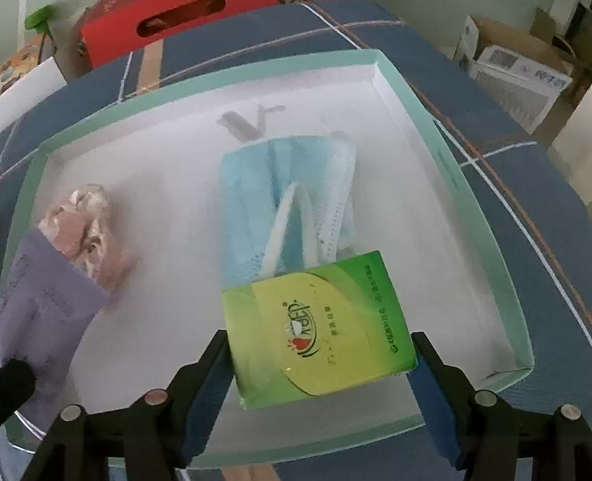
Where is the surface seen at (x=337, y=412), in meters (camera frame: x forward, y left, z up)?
(0.128, -0.018, -0.079)

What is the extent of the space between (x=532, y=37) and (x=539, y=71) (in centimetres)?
13.7

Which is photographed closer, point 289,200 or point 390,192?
point 289,200

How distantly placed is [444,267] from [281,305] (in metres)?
0.095

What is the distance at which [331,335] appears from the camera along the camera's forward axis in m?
0.101

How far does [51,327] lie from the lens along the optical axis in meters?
0.118

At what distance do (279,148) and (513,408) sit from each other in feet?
0.521

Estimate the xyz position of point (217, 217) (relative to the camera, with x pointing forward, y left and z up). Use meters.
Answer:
(0.178, 0.046, 0.013)

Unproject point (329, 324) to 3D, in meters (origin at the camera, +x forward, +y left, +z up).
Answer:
(0.103, -0.011, -0.028)

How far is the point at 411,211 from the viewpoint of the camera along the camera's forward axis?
6.66 inches

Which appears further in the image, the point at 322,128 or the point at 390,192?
the point at 322,128

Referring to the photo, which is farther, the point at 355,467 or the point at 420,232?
the point at 420,232

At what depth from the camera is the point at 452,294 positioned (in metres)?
0.146

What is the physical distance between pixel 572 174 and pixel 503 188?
236 millimetres

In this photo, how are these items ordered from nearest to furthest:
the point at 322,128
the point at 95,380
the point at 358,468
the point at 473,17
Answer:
1. the point at 358,468
2. the point at 95,380
3. the point at 322,128
4. the point at 473,17

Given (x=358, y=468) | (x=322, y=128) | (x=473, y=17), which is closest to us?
(x=358, y=468)

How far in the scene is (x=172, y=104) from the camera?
0.212m

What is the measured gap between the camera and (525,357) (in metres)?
0.109

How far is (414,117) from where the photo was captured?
0.181 m

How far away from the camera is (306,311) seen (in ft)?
0.348

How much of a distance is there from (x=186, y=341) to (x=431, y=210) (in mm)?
153

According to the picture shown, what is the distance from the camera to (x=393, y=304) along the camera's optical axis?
0.104 m

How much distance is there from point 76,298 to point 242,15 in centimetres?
39.1
